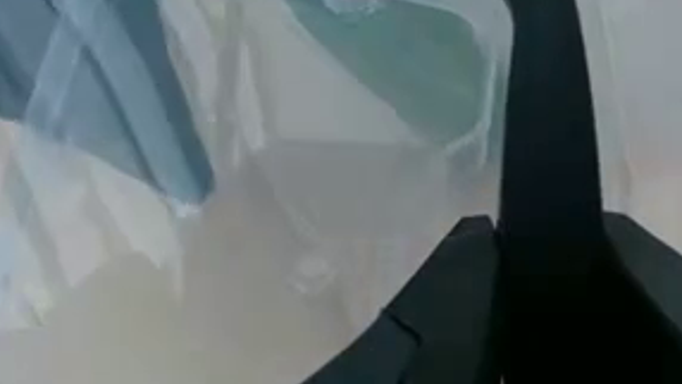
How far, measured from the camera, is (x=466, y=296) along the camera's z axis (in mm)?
78

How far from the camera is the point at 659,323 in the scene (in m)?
0.072

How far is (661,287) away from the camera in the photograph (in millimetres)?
77

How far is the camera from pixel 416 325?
0.072 m

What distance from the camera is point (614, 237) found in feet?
0.301

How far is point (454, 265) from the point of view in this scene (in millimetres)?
86

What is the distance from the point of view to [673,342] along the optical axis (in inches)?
2.71

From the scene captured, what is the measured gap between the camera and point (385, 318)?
7.5 cm
